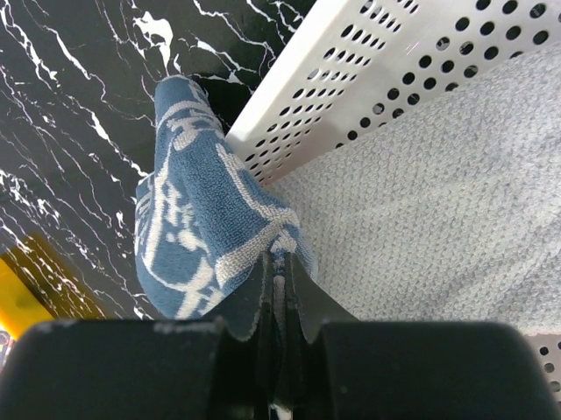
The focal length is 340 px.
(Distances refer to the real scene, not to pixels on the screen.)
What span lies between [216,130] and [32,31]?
285 millimetres

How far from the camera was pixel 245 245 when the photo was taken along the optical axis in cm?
14.6

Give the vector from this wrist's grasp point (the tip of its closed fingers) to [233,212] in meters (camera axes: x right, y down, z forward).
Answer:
(-0.020, -0.020, 0.000)

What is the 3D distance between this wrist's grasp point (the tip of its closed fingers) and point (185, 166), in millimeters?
63

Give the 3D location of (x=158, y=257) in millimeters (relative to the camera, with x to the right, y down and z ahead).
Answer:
(-63, 22, 173)

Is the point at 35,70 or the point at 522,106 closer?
the point at 522,106

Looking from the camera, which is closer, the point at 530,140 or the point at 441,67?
the point at 530,140

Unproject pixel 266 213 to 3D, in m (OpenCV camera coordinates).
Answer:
(-0.007, 0.000, 0.149)

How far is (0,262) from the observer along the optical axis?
0.575m

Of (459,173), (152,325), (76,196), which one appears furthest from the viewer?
(76,196)

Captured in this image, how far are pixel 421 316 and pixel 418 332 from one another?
7.42 inches

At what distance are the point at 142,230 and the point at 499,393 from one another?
177 mm

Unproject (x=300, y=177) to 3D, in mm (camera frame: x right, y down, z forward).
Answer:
(9, -22, 202)

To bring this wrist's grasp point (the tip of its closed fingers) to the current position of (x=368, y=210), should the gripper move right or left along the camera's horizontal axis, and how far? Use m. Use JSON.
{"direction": "right", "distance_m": 0.049}

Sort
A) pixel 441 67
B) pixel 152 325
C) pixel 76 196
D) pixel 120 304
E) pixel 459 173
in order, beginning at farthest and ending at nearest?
pixel 120 304 > pixel 76 196 > pixel 441 67 > pixel 459 173 > pixel 152 325

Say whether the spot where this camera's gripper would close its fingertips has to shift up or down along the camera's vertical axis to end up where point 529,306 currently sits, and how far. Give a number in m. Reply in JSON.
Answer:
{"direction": "down", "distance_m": 0.028}

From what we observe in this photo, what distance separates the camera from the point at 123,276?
1.424 ft

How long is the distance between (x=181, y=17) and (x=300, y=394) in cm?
27.0

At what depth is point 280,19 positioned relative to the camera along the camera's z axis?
0.723ft

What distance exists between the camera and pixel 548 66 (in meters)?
0.135

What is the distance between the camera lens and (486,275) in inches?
7.08

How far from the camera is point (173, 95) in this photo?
0.214 m

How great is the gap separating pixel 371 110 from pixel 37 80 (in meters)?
0.346

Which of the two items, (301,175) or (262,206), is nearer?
(262,206)

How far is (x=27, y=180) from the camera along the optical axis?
44.1 centimetres

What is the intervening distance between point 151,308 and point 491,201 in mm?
402

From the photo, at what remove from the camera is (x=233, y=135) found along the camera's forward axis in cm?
17.0
